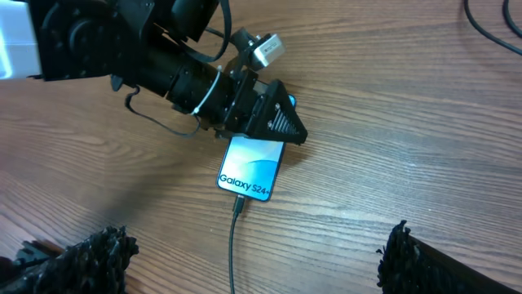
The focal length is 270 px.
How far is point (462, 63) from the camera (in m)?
0.34
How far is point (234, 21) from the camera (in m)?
0.49
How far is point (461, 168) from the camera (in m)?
0.30
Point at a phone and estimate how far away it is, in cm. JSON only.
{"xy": [253, 158], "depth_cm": 35.5}
